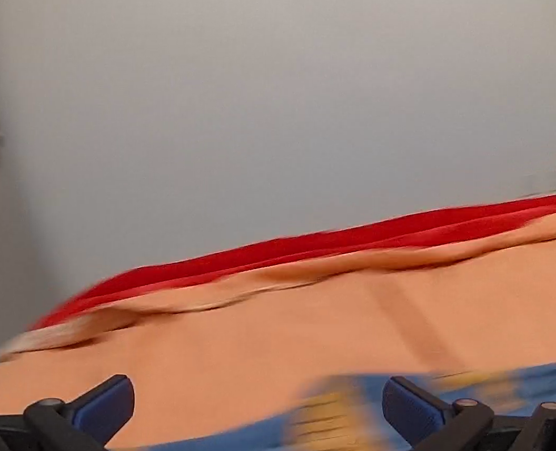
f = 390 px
distance camera to point (17,252) (feet): 4.1
distance point (17,252) to point (334,126) (feet): 4.1
depth of point (538,40) (feet): 4.2
measured depth of point (38,59) (feet): 3.8
depth excess of point (334,126) over point (550,299) (feet): 3.4
real distance point (550,299) to point (38,59) (feet): 5.1
